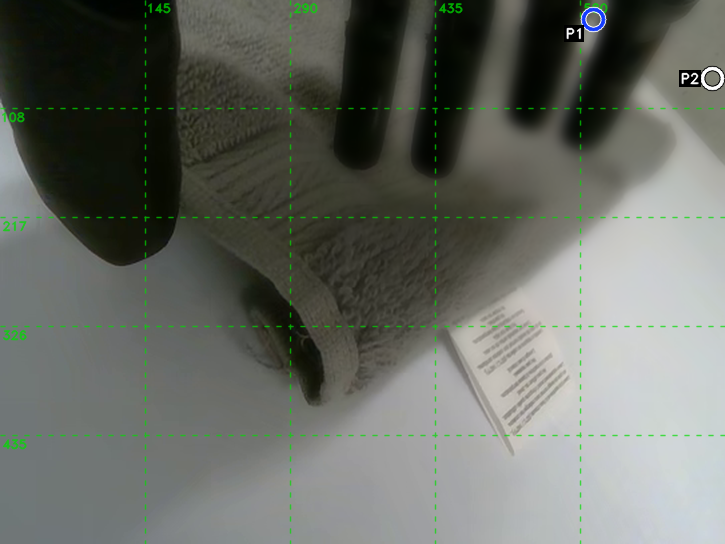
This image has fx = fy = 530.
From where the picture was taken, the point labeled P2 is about 21.3 in away.
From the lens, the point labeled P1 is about 22.8 in away.
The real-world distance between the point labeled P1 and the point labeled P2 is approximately 5.6 in.
